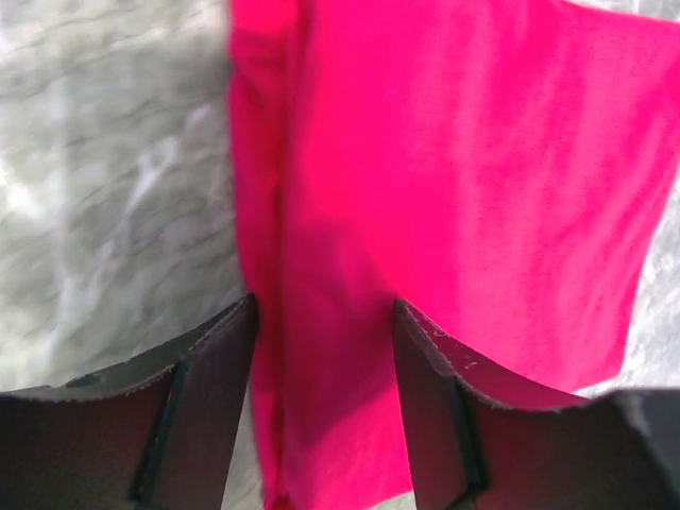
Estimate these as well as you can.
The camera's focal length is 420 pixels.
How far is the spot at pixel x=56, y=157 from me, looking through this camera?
11.3 cm

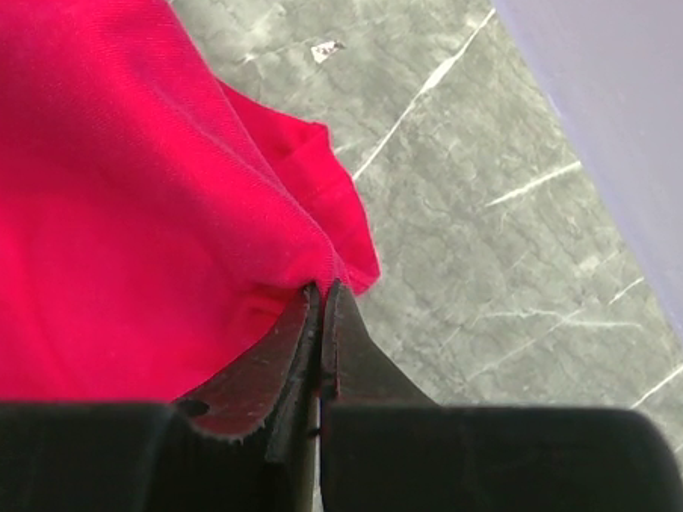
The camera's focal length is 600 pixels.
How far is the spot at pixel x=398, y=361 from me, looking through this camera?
26.7 cm

